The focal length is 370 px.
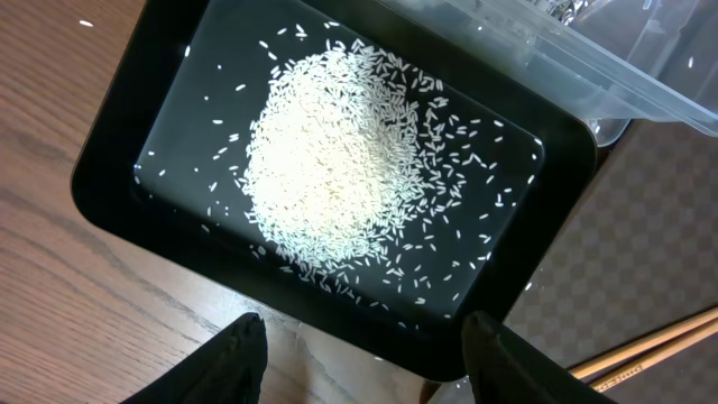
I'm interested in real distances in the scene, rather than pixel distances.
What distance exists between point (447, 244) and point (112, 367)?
10.45 inches

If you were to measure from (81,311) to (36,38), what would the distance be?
187 mm

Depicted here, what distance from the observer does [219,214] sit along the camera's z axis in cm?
25.3

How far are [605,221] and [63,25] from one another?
39.8 cm

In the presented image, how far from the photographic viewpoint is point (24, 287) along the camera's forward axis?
0.257 meters

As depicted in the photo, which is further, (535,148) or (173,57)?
(535,148)

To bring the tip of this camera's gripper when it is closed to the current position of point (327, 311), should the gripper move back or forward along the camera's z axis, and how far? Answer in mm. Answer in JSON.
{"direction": "forward", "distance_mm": 157}

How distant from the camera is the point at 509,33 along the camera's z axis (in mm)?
207

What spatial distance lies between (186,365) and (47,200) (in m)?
0.262

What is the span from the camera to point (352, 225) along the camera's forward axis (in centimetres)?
25.8

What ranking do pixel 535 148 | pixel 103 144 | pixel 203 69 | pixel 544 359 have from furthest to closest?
1. pixel 535 148
2. pixel 203 69
3. pixel 103 144
4. pixel 544 359

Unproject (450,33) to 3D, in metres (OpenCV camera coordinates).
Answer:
(0.052, -0.100, 0.214)

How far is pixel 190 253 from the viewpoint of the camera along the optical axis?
0.235 metres

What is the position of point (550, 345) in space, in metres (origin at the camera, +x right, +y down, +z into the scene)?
(0.148, 0.111, 0.283)

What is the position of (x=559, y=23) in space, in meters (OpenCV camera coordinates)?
(0.082, -0.074, 0.149)

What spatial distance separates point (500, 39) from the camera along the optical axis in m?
0.211

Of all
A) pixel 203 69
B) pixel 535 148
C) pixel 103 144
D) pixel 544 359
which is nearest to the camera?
pixel 544 359

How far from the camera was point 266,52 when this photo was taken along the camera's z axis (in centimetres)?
23.8

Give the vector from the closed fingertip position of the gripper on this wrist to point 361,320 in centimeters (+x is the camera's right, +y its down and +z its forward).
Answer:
(0.1, 5.1, 16.8)

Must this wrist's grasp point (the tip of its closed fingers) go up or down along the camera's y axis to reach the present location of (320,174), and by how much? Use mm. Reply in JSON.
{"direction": "up", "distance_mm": 53}

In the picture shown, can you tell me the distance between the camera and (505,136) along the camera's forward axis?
0.255 metres

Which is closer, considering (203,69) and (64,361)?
(203,69)

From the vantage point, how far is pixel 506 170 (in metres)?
0.259

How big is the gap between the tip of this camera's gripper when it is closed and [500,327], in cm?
3.6

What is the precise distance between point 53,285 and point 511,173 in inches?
13.26

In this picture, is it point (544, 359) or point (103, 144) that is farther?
point (103, 144)

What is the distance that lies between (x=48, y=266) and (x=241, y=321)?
0.259 metres
